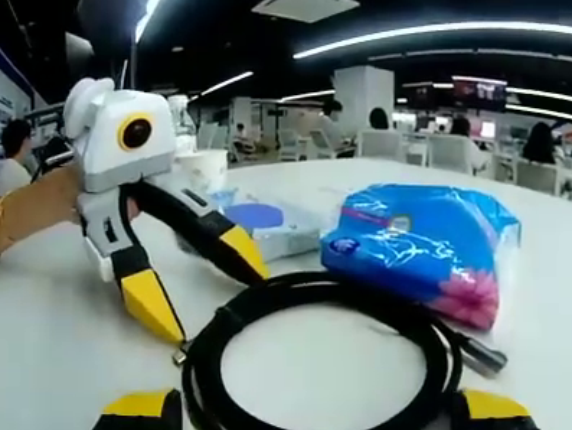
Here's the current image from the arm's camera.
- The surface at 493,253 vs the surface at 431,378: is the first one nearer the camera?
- no
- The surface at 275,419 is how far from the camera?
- 10.5 cm
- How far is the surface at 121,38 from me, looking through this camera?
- 86.9 cm
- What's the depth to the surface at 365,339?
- 15.3 cm
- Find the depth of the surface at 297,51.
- 473.5 cm
